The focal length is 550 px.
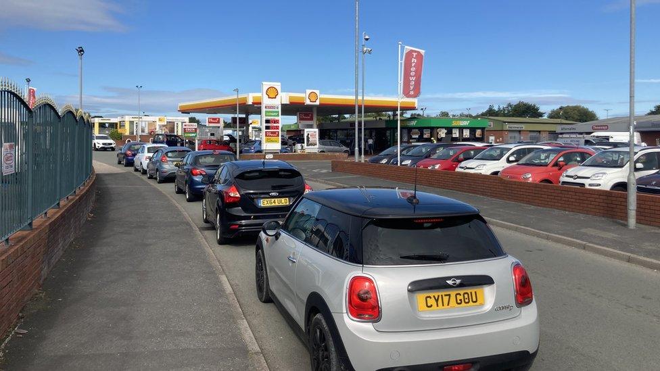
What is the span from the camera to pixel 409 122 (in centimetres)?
5244

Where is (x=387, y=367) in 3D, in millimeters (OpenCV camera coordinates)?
(371, 1167, 3527)

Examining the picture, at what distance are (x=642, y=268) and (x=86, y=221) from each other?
414 inches

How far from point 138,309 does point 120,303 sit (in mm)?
354

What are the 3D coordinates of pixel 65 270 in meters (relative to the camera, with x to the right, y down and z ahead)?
(-3.59, 1.16, 7.46)

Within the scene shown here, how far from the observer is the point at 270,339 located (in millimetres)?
5230

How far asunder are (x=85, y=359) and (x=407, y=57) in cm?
2173

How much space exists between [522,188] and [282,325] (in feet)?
36.2

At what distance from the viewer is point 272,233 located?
5691 millimetres

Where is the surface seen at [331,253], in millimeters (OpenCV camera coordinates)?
(13, 517, 4160)

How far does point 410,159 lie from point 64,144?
57.9ft

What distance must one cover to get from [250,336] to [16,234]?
3.04 metres

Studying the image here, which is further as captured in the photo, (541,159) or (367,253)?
(541,159)

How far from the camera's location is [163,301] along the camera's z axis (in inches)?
245

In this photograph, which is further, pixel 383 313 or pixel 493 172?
pixel 493 172

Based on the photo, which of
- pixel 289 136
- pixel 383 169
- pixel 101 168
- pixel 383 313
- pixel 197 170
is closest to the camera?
pixel 383 313

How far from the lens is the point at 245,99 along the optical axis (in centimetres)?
4838

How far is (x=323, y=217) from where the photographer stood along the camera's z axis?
4672 mm

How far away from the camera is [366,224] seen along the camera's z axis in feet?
13.0

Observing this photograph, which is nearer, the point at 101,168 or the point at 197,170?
the point at 197,170

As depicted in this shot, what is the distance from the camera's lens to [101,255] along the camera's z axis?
27.8 feet

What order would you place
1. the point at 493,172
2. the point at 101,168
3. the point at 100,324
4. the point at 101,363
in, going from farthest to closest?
1. the point at 101,168
2. the point at 493,172
3. the point at 100,324
4. the point at 101,363

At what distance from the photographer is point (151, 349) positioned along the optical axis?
485cm
